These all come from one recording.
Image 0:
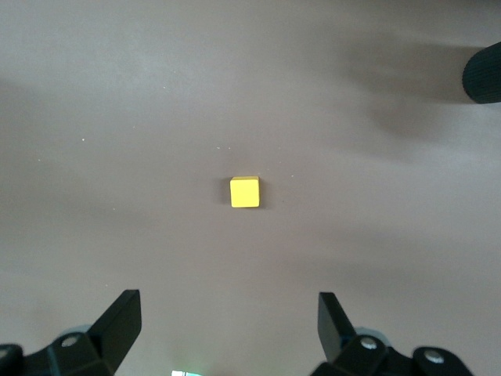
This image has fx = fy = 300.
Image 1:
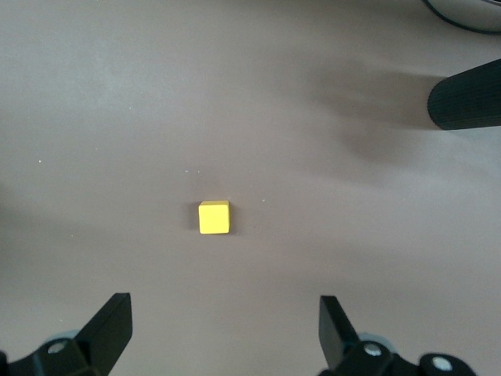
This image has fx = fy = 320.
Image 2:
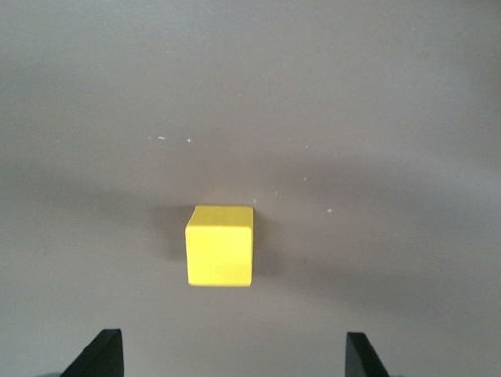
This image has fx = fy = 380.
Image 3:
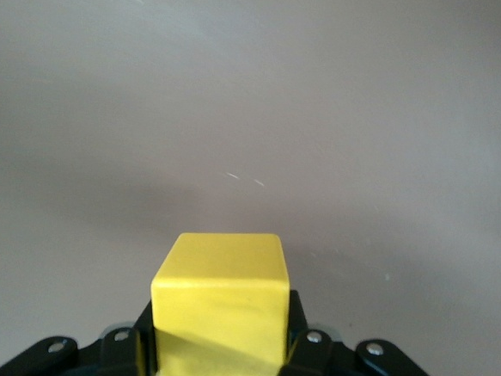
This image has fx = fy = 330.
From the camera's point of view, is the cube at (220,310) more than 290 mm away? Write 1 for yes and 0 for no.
0
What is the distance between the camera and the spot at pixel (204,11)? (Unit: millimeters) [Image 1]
556 mm
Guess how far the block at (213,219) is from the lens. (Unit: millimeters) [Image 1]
550 mm
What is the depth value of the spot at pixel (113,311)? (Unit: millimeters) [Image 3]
303 mm
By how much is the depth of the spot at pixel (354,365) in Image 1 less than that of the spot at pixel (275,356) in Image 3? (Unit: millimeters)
24 mm
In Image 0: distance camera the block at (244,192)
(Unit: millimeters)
543 mm
